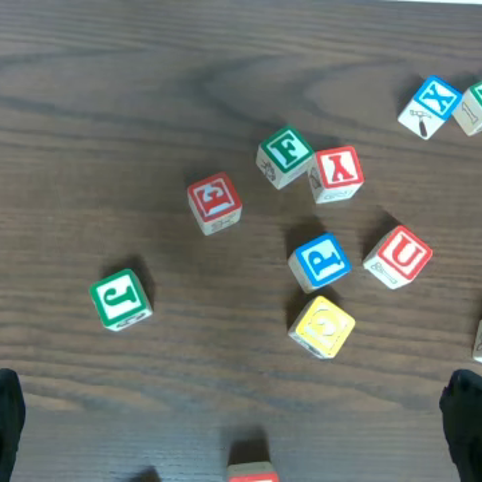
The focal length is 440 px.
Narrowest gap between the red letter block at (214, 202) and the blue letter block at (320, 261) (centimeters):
4.6
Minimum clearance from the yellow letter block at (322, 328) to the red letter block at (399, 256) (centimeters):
4.3
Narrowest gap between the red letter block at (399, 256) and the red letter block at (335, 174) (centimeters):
3.9
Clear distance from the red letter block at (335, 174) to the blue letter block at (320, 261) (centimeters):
3.2
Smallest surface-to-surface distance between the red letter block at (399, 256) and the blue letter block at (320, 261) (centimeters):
2.0
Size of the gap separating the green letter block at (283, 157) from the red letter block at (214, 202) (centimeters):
3.2
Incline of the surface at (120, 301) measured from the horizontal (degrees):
1
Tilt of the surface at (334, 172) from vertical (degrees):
90
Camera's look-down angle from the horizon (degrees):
74
